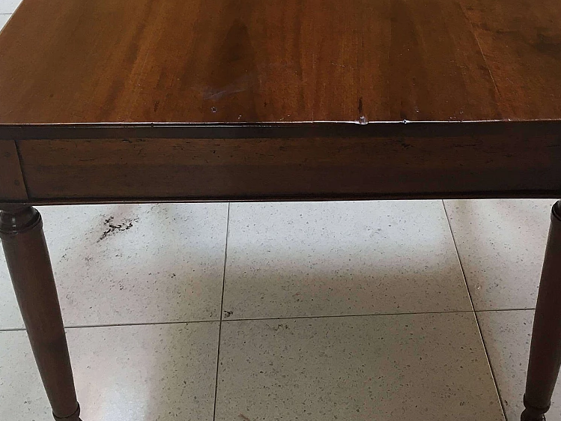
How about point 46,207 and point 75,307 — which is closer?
point 75,307

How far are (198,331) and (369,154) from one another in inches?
27.3

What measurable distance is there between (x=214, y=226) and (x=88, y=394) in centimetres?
51

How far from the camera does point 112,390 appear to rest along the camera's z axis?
1480mm

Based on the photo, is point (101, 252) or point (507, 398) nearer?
point (507, 398)

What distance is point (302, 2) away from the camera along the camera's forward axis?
126 centimetres

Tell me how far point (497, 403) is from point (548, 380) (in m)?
0.17

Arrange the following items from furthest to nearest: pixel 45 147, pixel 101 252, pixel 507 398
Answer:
pixel 101 252, pixel 507 398, pixel 45 147

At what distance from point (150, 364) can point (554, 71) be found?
0.90 m

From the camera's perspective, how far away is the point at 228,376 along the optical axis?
149 cm

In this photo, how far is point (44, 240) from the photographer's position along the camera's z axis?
1.15 meters

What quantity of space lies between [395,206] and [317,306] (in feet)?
1.26

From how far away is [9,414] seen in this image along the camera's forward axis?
1.45 meters

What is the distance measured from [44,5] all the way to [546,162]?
2.63 ft

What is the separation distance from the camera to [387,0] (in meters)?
1.26

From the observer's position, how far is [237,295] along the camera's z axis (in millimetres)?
1662

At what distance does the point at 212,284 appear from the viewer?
5.55ft

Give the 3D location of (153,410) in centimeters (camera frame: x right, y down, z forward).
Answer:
(-22, 35, 144)

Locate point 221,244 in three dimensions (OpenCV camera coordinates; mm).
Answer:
(-131, 74, 1799)

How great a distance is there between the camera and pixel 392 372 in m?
1.48

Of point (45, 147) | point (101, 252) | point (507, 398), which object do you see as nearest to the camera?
point (45, 147)

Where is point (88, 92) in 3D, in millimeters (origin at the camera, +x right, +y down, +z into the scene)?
(-248, -153, 1044)
